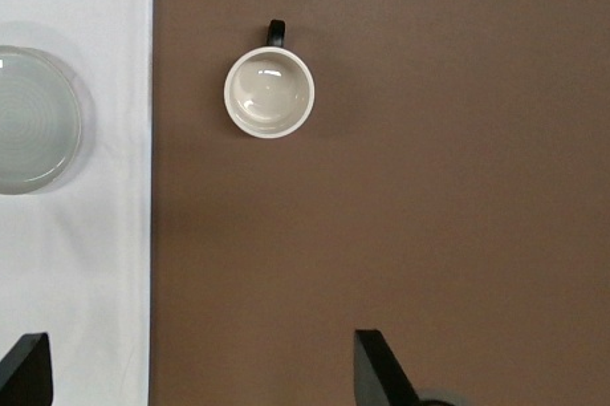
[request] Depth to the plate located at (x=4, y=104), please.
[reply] Roughly 62.7 cm from the viewpoint.
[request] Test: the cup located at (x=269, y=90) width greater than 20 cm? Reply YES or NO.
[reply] NO
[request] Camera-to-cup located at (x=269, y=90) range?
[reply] Somewhere near 61.1 cm.
